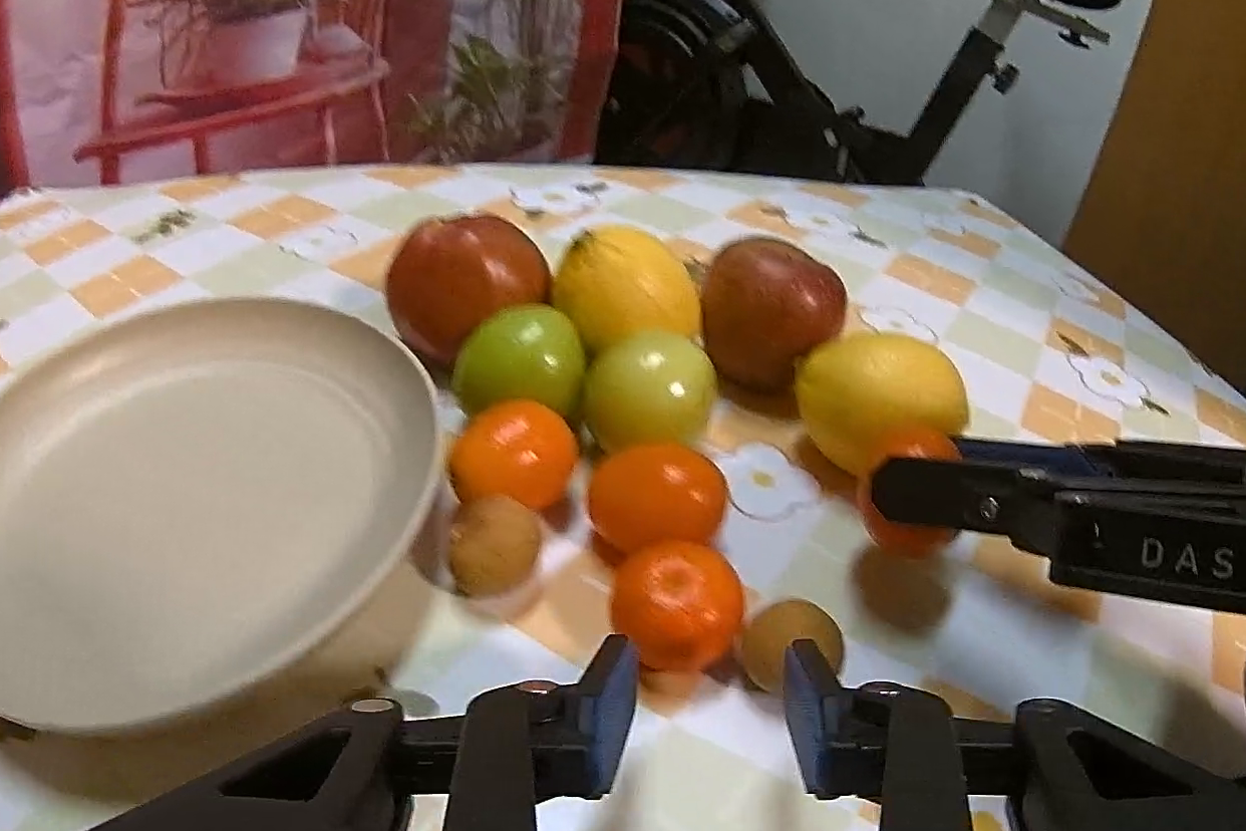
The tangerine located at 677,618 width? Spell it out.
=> Four centimetres
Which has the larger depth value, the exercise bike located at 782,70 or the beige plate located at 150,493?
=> The exercise bike
